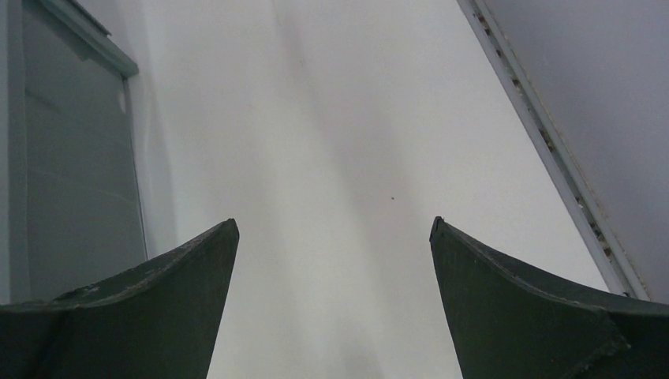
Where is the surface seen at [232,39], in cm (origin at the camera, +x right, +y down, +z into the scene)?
(-13.8, -19.7, 44.3)

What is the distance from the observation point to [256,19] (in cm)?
44.8

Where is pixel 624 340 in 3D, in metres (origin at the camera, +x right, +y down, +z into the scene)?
(0.044, 0.023, 0.052)

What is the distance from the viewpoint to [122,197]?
35.8 centimetres

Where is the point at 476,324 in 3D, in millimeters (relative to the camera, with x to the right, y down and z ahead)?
(42, 41, 103)

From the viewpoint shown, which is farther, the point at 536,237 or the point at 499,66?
the point at 499,66

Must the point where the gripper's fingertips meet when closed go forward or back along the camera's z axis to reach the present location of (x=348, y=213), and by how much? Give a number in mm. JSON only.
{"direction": "forward", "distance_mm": 214}

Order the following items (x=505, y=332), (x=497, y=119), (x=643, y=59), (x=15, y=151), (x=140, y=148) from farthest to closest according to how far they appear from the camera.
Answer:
1. (x=140, y=148)
2. (x=497, y=119)
3. (x=643, y=59)
4. (x=15, y=151)
5. (x=505, y=332)

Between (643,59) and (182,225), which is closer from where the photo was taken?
(643,59)

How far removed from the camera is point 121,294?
72 mm

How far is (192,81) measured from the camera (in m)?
0.432

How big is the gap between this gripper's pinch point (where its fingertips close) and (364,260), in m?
0.209

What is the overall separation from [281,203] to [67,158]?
0.197 meters

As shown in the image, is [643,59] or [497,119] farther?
[497,119]

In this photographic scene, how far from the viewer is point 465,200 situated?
354mm

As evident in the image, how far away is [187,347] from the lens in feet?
0.319

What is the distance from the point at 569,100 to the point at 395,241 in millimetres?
240

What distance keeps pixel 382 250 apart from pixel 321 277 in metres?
0.068

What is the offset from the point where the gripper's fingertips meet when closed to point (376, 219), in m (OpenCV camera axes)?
(0.043, 0.014, 0.209)

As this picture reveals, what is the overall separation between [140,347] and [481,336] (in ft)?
0.293

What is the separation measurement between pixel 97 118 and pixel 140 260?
156 mm

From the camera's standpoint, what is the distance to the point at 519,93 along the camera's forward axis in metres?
0.384

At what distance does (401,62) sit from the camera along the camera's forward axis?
40.7cm

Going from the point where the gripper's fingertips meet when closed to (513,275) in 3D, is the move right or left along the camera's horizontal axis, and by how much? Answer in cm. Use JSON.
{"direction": "right", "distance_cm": 4.8}

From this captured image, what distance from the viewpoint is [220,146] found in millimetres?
402

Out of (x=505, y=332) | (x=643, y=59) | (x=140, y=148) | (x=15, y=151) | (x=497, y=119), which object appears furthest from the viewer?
(x=140, y=148)

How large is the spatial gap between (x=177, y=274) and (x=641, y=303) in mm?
106
